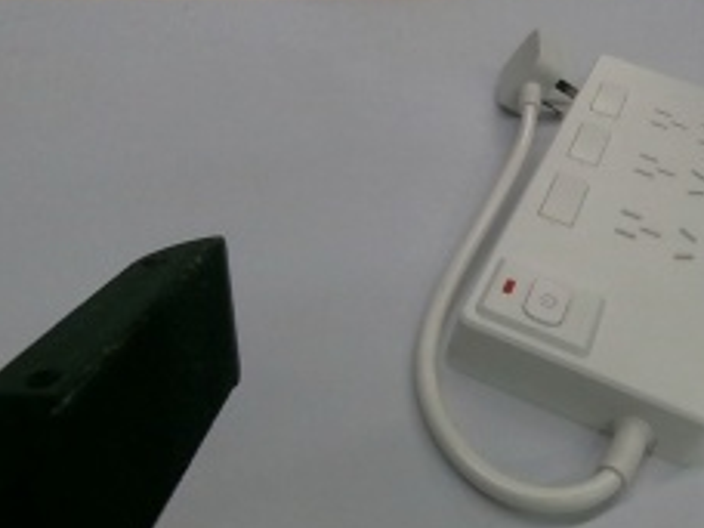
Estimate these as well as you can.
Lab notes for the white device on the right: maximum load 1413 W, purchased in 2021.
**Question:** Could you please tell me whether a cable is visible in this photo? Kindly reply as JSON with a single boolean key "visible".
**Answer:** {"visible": true}

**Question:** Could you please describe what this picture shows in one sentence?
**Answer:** A white power strip with several sockets, switches and a curved cord lies on a plain light grey surface, while a dark, angular gripper finger reaches in from the lower left.

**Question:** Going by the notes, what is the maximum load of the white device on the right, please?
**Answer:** 1413 W

**Question:** Distance from the red-marked switch near (548, 304) to the spot at (643, 331) in cm? Digits only.
**Answer:** 3.4

**Question:** Please report how much more distance separates the camera from the spot at (38, 165) than from the red-marked switch near (548, 304). In cm, please. Digits only.
**Answer:** 7.6

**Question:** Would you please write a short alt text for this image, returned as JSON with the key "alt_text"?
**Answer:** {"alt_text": "A white power strip with its cord and plug on a pale grey surface, with a dark gripper finger at lower left"}

**Question:** Order the spot at (622, 78) and the spot at (335, 458) by distance to the camera: which is closest?
**Answer:** spot at (335, 458)

